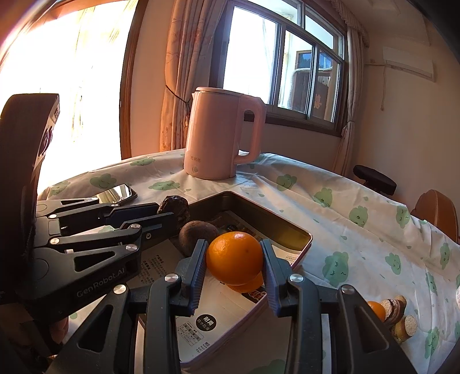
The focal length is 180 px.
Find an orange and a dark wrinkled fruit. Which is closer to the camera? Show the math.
Orange: at (233, 255), depth ≈ 9.6 cm
Dark wrinkled fruit: at (195, 230), depth ≈ 18.8 cm
Depths: 9.6 < 18.8
Closer: orange
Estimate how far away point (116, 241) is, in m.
0.092
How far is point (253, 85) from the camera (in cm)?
120.6
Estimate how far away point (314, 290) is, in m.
0.064
